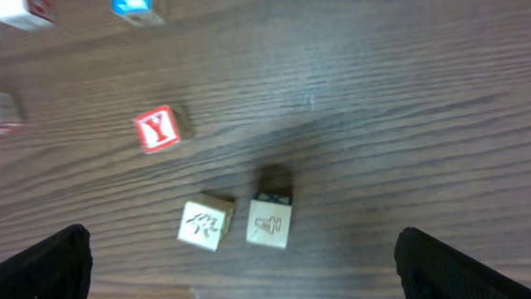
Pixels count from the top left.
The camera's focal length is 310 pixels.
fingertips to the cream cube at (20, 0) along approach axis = 20.1 centimetres
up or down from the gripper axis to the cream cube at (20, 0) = Up
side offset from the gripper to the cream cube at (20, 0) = Left by 19.3 centimetres
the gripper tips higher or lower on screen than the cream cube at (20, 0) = Lower
